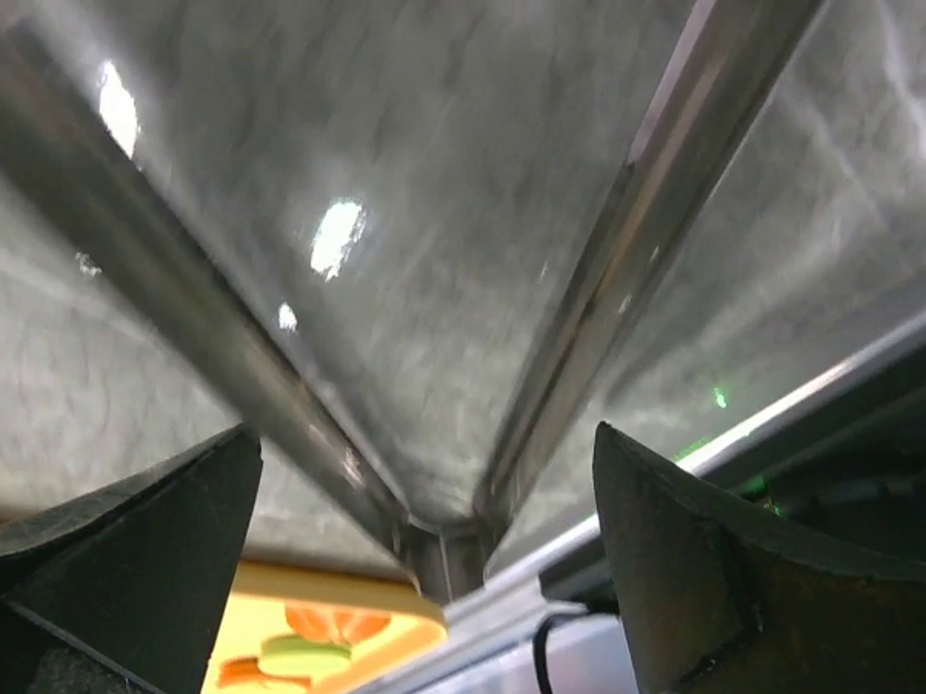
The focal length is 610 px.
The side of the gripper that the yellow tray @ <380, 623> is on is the left.
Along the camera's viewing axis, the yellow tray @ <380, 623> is 244 mm out.
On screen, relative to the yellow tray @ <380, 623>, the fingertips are higher.
